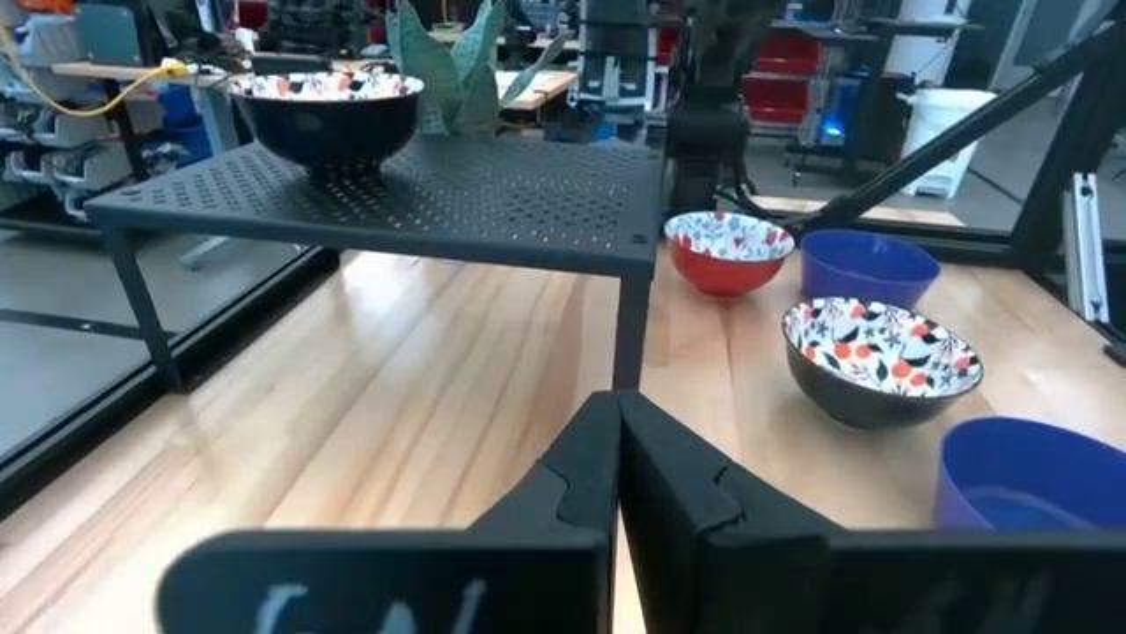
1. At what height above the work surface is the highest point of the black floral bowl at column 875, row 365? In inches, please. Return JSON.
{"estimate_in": 2.2}
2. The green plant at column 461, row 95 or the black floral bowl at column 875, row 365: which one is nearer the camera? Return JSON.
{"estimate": "black floral bowl"}
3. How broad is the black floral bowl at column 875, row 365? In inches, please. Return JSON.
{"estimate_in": 4.6}
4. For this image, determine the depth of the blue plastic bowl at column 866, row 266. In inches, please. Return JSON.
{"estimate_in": 21.2}
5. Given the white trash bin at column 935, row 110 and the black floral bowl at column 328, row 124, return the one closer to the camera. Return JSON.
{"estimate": "black floral bowl"}
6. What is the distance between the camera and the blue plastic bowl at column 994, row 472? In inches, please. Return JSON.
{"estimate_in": 12.8}
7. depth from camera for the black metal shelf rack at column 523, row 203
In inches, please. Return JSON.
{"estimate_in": 13.5}
